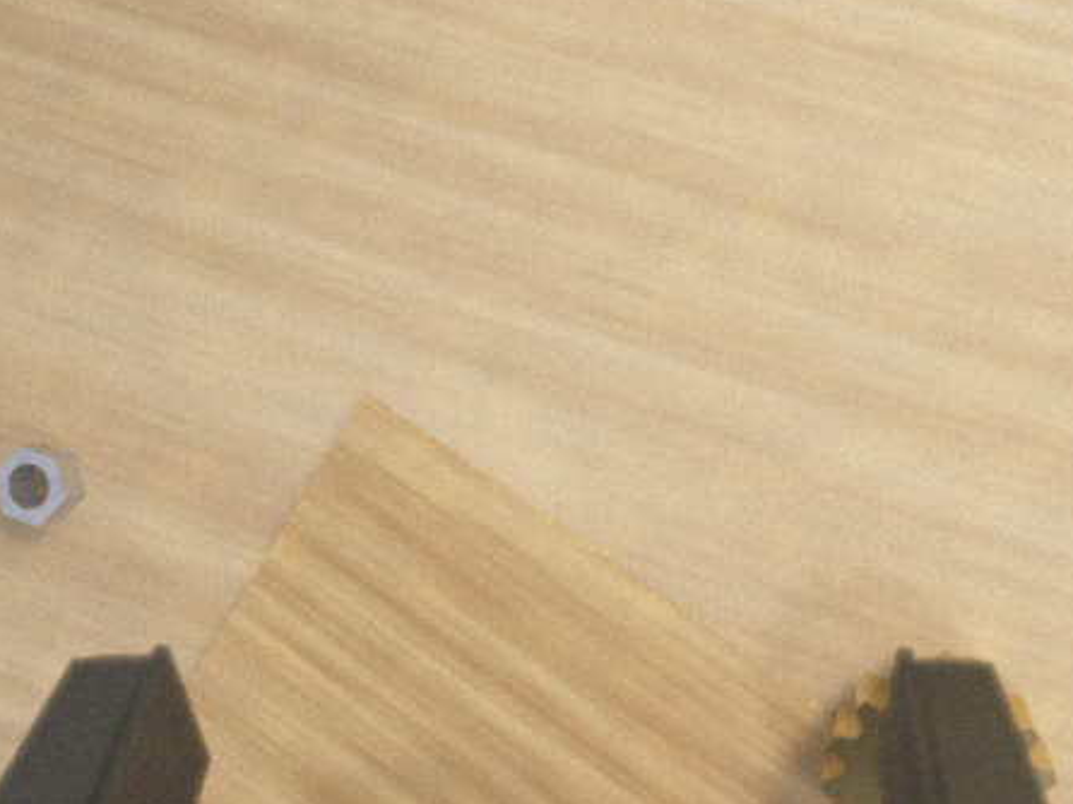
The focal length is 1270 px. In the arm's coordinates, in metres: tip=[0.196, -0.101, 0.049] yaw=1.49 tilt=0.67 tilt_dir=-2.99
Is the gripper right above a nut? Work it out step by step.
Nut: pixel (22, 485)
Going straight down, the gripper lands at: (707, 517)
Gap right in the image ≈ -0.126 m
Gap up in the image ≈ 0.002 m
Image right, in the arm's axes = (cos(yaw), sin(yaw)) = (cos(1.49), sin(1.49)) = (0.081, 0.997)
Image up, in the arm's axes = (-sin(yaw), cos(yaw)) = (-0.997, 0.081)
Move = gap right · image right + gap up · image up = -0.126 · (0.081, 0.997) + 0.002 · (-0.997, 0.081) = (-0.012, -0.125) m
Goal = tip + move = (0.196, -0.101) + (-0.012, -0.125) = (0.184, -0.226) m
Length of the move = √((-0.012)² + (-0.125)²) = 0.126 m
Lined up (within 0.02 m)? 0.126 ≥ 0.02, so no
